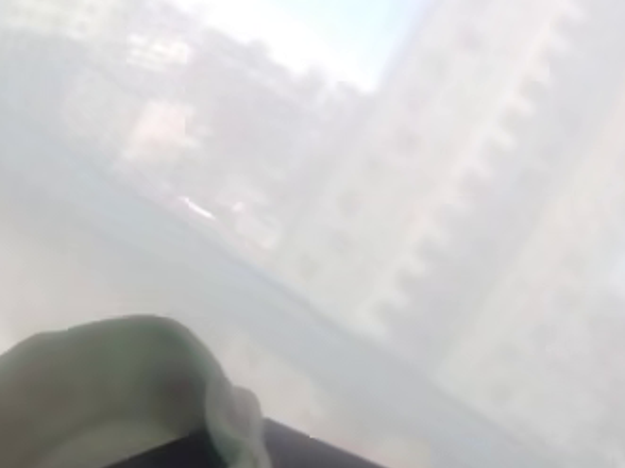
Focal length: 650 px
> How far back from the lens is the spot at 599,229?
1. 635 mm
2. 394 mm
1
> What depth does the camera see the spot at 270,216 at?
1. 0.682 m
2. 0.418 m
1
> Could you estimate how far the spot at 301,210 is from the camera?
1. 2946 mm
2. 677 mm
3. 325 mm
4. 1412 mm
2
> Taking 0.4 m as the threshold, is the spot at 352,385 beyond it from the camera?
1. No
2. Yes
2
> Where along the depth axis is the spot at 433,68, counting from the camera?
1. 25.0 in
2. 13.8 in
1
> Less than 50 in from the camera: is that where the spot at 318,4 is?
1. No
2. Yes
2
